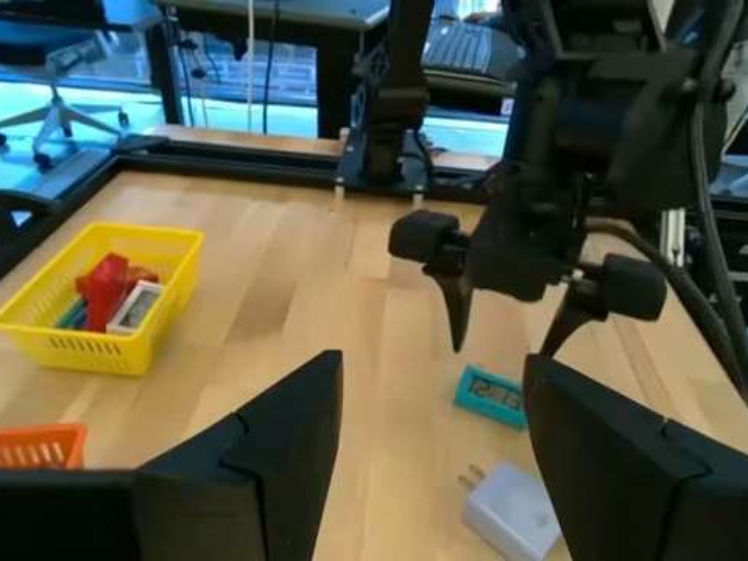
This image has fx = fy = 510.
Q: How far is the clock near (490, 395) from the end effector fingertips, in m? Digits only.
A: 0.323
